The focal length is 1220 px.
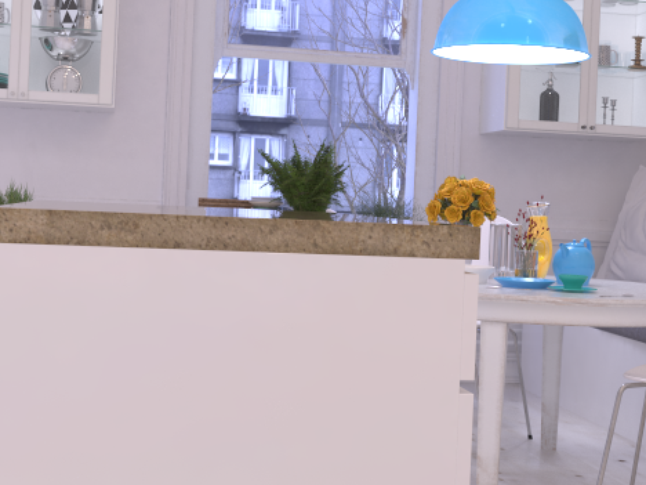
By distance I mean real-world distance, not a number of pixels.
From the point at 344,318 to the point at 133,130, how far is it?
4296 millimetres

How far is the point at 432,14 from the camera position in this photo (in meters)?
6.07

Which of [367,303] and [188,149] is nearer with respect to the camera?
[367,303]

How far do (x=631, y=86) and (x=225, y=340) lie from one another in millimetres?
4566

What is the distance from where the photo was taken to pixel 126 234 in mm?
1600

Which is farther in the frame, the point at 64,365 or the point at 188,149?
the point at 188,149

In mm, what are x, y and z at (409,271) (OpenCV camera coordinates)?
(118, 39, 1667)

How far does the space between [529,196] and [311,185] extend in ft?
4.43

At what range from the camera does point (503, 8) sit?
406 cm

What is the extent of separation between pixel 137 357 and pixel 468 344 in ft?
1.47

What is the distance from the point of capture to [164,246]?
1.61 metres

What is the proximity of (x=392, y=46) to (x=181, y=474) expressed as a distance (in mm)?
4739

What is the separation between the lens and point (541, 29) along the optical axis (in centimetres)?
404

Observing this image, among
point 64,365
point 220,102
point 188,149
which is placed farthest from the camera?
point 220,102

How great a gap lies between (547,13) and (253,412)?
276 centimetres

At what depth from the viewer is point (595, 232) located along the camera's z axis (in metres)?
6.21

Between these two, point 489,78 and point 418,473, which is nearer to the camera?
point 418,473

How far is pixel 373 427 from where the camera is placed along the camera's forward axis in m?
1.67

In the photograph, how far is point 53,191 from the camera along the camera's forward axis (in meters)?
5.75

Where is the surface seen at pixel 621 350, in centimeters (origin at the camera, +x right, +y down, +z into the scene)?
(118, 42, 481)

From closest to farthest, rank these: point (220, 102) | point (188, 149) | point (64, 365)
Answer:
point (64, 365), point (188, 149), point (220, 102)

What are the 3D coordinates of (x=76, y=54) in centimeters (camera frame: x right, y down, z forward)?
(-108, -82, 535)

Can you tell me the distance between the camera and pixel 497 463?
345cm
